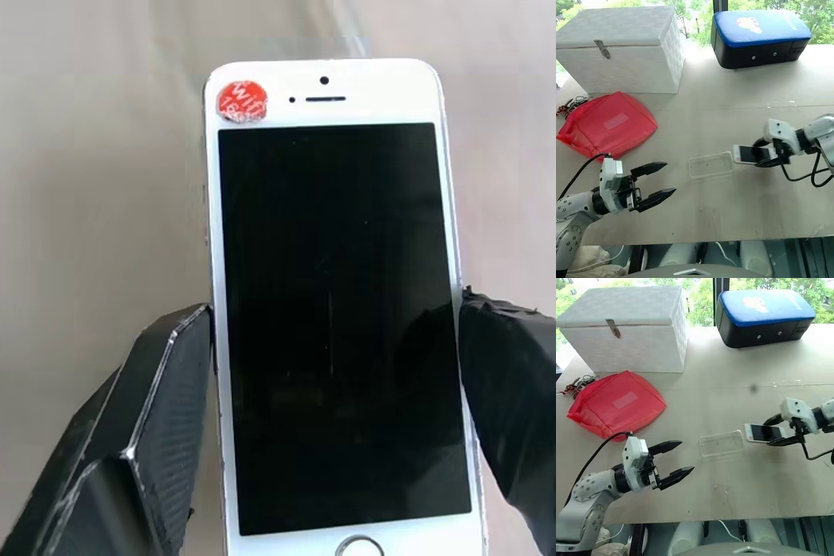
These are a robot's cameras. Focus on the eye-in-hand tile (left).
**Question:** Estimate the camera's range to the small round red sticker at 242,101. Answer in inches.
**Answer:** 4.2 inches

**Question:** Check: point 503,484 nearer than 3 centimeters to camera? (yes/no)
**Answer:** No

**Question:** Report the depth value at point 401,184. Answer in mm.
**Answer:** 104 millimeters

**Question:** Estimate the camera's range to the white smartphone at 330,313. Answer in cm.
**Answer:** 9.7 centimeters

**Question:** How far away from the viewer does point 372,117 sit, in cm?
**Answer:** 10.7 centimeters

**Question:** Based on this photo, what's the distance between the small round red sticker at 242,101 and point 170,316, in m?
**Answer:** 0.053 meters

